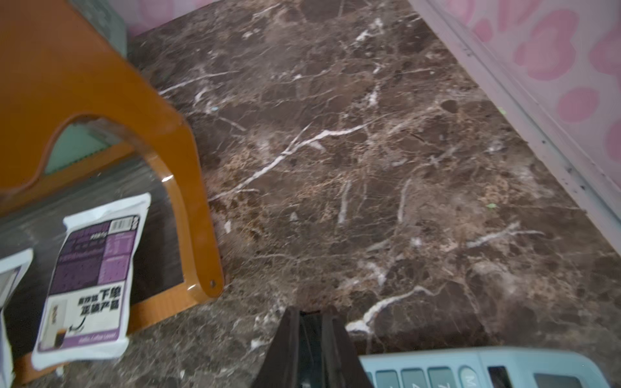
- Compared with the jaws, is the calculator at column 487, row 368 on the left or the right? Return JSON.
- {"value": "right"}
